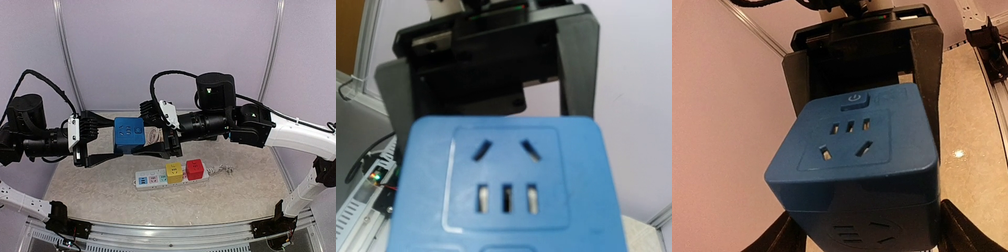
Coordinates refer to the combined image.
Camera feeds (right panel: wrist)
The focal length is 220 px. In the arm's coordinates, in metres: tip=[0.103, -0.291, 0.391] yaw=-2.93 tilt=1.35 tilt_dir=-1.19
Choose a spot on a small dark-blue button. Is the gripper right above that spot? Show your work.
Small dark-blue button: pixel (854, 99)
Spot straight below the gripper: (869, 212)
Gap right in the image ≈ 0.020 m (measured in the arm's xy plane; from this camera angle, the point appears left of the landing spot)
Gap up in the image ≈ 0.033 m
Image right, in the arm's axes = (cos(yaw), sin(yaw)) = (cos(-2.93), sin(-2.93)) = (-0.978, -0.210)
Image up, in the arm's axes = (-sin(yaw), cos(yaw)) = (0.210, -0.978)
Move = gap right × image right + gap up × image up = 0.020 × (-0.978, -0.210) + 0.033 × (0.210, -0.978) = (-0.013, -0.036) m
Goal = tip + move = (0.103, -0.291) + (-0.013, -0.036) = (0.090, -0.327) m
Distance to move = √((-0.013)² + (-0.036)²) = 0.038 m
Lined up (within 0.02 m)? 0.038 ≥ 0.02, so no
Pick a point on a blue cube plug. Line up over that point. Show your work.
Blue cube plug: pixel (854, 167)
Spot straight below the gripper: (869, 212)
Gap right in the image ≈ 0.025 m (measured in the arm's xy plane; from this camera angle, the point appears left of the landing spot)
Gap up in the image ≈ -0.003 m
Image right, in the arm's axes = (cos(yaw), sin(yaw)) = (cos(-2.93), sin(-2.93)) = (-0.978, -0.210)
Image up, in the arm's axes = (-sin(yaw), cos(yaw)) = (0.210, -0.978)
Move = gap right × image right + gap up × image up = 0.025 × (-0.978, -0.210) + (-0.003) × (0.210, -0.978) = (-0.025, -0.002) m
Goal = tip + move = (0.103, -0.291) + (-0.025, -0.002) = (0.078, -0.293) m
Distance to move = √((-0.025)² + (-0.002)²) = 0.025 m
Lined up before moving (within 0.02 m)? 0.025 ≥ 0.02, so no
